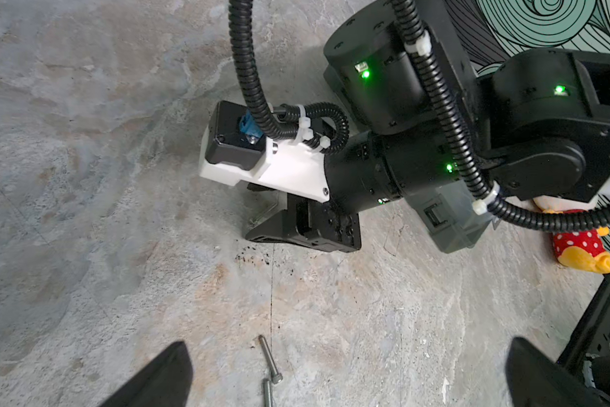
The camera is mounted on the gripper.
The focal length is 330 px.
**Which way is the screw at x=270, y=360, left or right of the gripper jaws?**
left

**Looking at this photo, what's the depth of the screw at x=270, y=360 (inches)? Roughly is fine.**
11 inches

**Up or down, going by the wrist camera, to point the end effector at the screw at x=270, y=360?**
down

